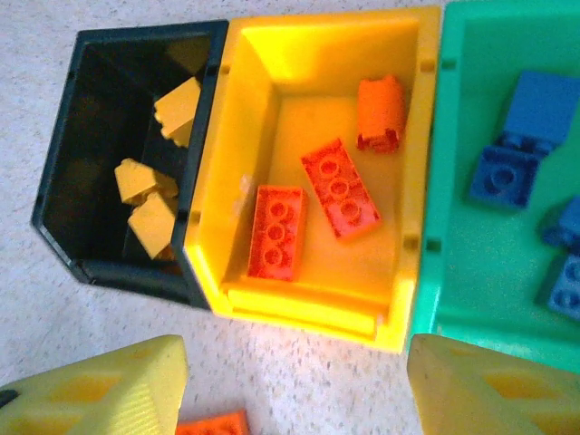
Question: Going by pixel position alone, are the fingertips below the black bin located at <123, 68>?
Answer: Yes.

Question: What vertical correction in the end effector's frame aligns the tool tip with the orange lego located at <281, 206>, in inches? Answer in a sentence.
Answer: The up/down move of the end effector in its own frame that lines it up with the orange lego located at <281, 206> is 1.0 inches down.

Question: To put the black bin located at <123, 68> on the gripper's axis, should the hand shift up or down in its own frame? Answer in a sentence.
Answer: For pointing at the black bin located at <123, 68>, the required vertical shift in the gripper's frame is up.

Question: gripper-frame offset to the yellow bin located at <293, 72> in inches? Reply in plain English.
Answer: To get to the yellow bin located at <293, 72>: 0.0 inches left, 2.2 inches up and 7.6 inches forward.

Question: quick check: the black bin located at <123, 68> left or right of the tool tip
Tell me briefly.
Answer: Easy: left.

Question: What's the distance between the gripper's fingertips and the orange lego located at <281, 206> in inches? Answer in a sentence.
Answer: That's about 6.1 inches.

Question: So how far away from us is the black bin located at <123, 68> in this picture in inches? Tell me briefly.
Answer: Close to 10.7 inches.

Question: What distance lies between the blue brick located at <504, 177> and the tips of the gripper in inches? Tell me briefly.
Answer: approx 7.1 inches

